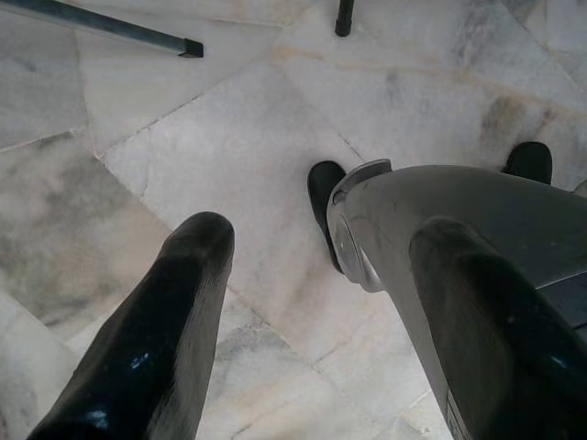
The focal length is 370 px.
Looking through the camera, the surface at (x=343, y=49) is about 22.3 inches away.
The estimated depth of the surface at (x=127, y=170) from the camera is 23.5 inches.
The surface at (x=357, y=185) appears at a camera distance of 11.6 inches.
Along the camera's viewing axis, the surface at (x=518, y=131) is 23.1 inches out.
The surface at (x=139, y=83) lies at roughly 22.5 inches from the camera.
The real-world distance between the surface at (x=127, y=170) and the surface at (x=260, y=264) is approximately 10.4 inches.
From the viewpoint of this photo, the surface at (x=260, y=264) is 24.5 inches away.
The real-world distance between the surface at (x=518, y=131) and the surface at (x=357, y=185) is approximately 17.3 inches.
